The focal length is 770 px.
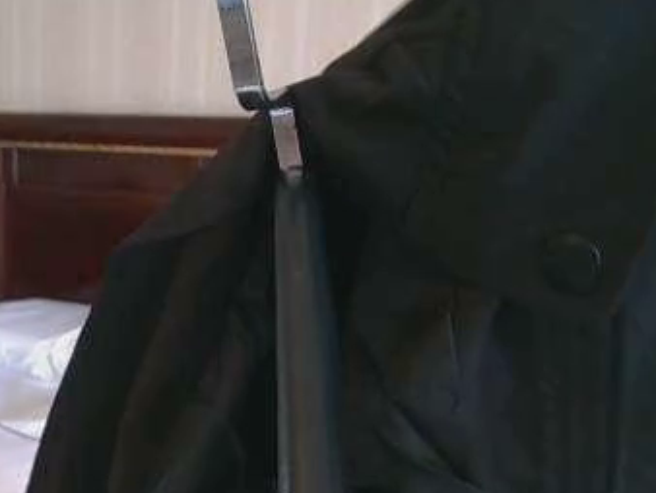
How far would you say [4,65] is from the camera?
7.316ft

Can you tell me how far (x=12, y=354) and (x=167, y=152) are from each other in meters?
0.651

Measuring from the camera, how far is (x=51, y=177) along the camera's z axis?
6.997 ft

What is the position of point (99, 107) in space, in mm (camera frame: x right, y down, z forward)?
(-633, -382, 2122)

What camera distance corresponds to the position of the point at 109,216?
2083mm

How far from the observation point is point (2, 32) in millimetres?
2224

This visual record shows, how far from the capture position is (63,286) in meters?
2.166

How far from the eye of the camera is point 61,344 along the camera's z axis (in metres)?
1.720

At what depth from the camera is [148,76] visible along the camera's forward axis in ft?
6.769

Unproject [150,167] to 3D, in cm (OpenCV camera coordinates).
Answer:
(-47.1, -20.5, 202.2)

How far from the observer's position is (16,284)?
2.216 m

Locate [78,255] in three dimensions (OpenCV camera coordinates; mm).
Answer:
(-709, 25, 2135)

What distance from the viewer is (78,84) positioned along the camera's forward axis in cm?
214.3
